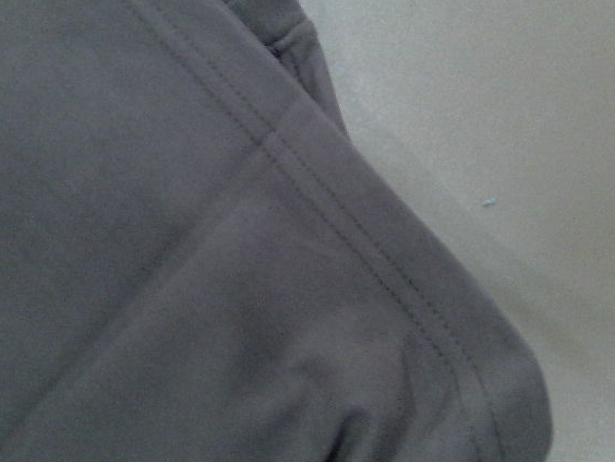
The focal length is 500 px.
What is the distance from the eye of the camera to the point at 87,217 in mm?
148

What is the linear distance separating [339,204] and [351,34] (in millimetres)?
57

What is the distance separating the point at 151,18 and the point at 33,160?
56 millimetres

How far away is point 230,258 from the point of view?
0.476 feet

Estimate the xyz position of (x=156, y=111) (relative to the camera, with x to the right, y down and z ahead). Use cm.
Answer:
(-4.6, -3.6, 15.1)

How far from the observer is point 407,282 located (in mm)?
145

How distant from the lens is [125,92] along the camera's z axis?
0.152m

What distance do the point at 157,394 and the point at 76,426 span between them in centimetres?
2.4

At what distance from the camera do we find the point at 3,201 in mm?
149

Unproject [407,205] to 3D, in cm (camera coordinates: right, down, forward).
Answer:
(2.9, -0.7, 14.7)

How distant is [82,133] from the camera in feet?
0.492

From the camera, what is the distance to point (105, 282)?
146 millimetres

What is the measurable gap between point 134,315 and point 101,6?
0.096 meters

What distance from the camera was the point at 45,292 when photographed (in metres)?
0.147

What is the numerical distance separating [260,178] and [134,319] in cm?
5.5

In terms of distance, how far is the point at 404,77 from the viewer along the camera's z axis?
0.161 metres

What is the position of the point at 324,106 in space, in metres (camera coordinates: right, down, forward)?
(0.005, -0.039, 0.159)
